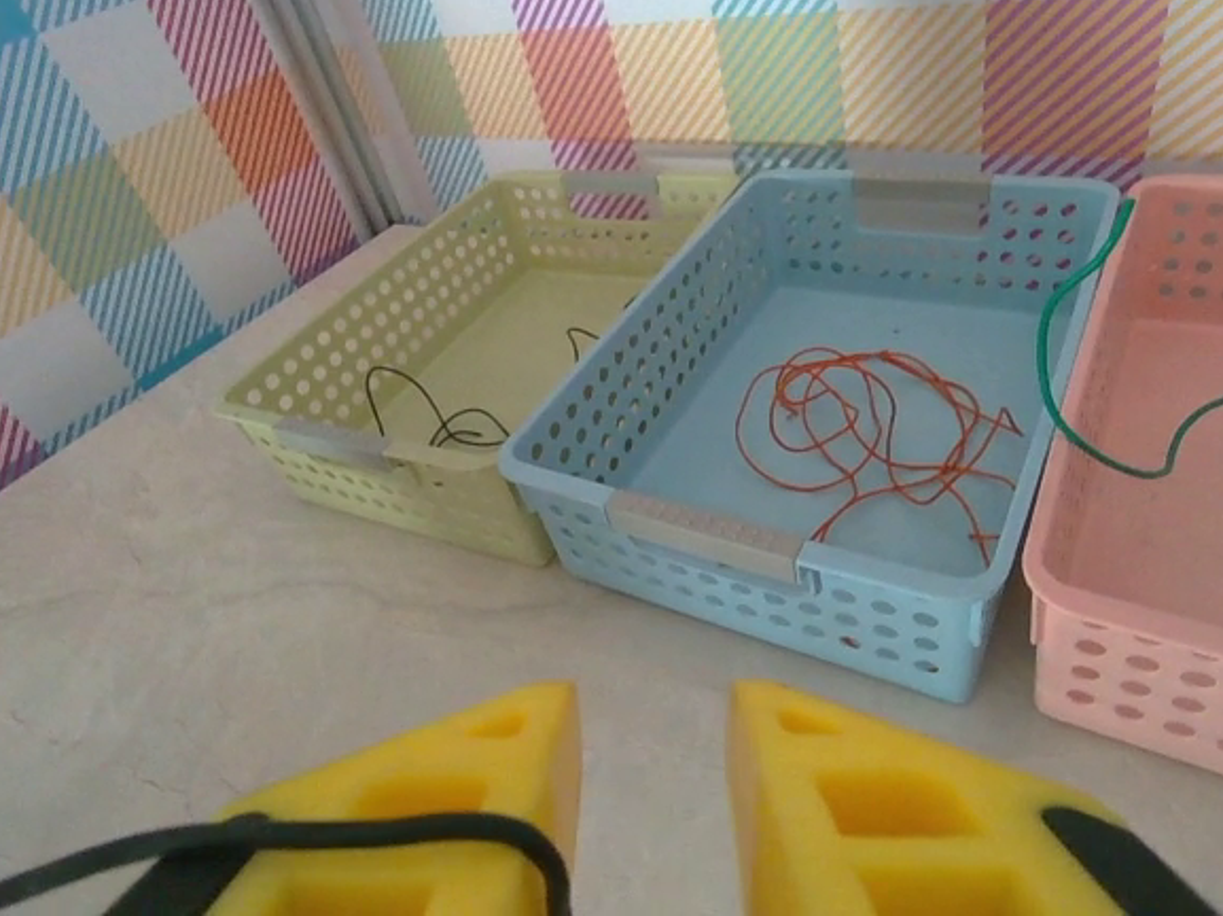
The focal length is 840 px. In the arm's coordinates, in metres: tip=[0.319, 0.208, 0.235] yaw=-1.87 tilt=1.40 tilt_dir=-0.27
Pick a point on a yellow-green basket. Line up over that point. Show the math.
Yellow-green basket: at (397, 471)
Spot straight below the gripper: below the image
Offset right in the image ≈ -0.155 m
Offset up in the image ≈ 0.260 m
Image right, in the arm's axes = (cos(yaw), sin(yaw)) = (cos(-1.87), sin(-1.87)) = (-0.295, -0.956)
Image up, in the arm's axes = (-sin(yaw), cos(yaw)) = (0.956, -0.295)
Move = offset right × image right + offset up × image up = -0.155 × (-0.295, -0.956) + 0.260 × (0.956, -0.295) = (0.294, 0.071) m
Target = tip + move = (0.319, 0.208) + (0.294, 0.071) = (0.613, 0.279) m
Length of the move = √(0.294² + 0.071²) = 0.302 m
Lined up to begin with (within 0.02 m)? 0.302 ≥ 0.02, so no
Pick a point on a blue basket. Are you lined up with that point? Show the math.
Blue basket: at (821, 588)
Spot straight below the gripper: below the image
Offset right in the image ≈ 0.033 m
Offset up in the image ≈ 0.152 m
Image right, in the arm's axes = (cos(yaw), sin(yaw)) = (cos(-1.87), sin(-1.87)) = (-0.295, -0.956)
Image up, in the arm's axes = (-sin(yaw), cos(yaw)) = (0.956, -0.295)
Move = offset right × image right + offset up × image up = 0.033 × (-0.295, -0.956) + 0.152 × (0.956, -0.295) = (0.136, -0.076) m
Target = tip + move = (0.319, 0.208) + (0.136, -0.076) = (0.455, 0.132) m
Length of the move = √(0.136² + (-0.076)²) = 0.156 m
Lined up (within 0.02 m)? 0.156 ≥ 0.02, so no
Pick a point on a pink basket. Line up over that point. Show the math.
Pink basket: at (1160, 694)
Spot straight below the gripper: below the image
Offset right in the image ≈ 0.131 m
Offset up in the image ≈ 0.104 m
Image right, in the arm's axes = (cos(yaw), sin(yaw)) = (cos(-1.87), sin(-1.87)) = (-0.295, -0.956)
Image up, in the arm's axes = (-sin(yaw), cos(yaw)) = (0.956, -0.295)
Move = offset right × image right + offset up × image up = 0.131 × (-0.295, -0.956) + 0.104 × (0.956, -0.295) = (0.061, -0.156) m
Target = tip + move = (0.319, 0.208) + (0.061, -0.156) = (0.380, 0.052) m
Length of the move = √(0.061² + (-0.156)²) = 0.168 m
Lined up to begin with (within 0.02 m)? 0.168 ≥ 0.02, so no
